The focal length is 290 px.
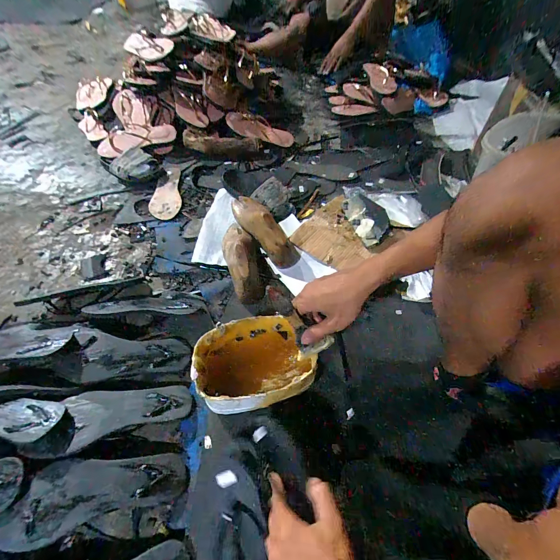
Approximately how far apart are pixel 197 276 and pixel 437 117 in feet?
3.608

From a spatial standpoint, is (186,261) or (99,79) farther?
(99,79)

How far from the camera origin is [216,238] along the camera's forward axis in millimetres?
729

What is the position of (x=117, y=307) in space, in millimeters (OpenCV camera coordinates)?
(-323, 55, 581)

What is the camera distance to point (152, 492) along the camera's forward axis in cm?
42.9

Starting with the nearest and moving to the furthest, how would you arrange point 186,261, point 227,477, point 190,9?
point 227,477, point 186,261, point 190,9

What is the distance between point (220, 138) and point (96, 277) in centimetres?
55.8

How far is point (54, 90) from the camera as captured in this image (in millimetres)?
1175

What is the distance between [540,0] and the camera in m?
0.585

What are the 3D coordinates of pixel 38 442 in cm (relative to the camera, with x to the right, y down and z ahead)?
(-35.8, 24.1, 43.2)

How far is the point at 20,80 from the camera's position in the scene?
1245 mm

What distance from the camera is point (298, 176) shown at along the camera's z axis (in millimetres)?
850

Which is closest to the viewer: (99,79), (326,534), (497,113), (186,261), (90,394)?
(326,534)

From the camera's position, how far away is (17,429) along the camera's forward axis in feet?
1.397

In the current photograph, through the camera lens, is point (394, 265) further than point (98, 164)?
No

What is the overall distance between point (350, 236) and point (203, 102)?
69.6cm

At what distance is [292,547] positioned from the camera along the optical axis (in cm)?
31.6

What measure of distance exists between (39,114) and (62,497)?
1302 mm

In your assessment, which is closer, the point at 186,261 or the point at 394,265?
the point at 394,265

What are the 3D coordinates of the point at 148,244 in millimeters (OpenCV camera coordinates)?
(-336, -91, 742)

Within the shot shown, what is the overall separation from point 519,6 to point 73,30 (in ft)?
5.845

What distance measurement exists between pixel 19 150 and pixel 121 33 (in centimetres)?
126.3

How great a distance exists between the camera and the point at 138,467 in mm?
445
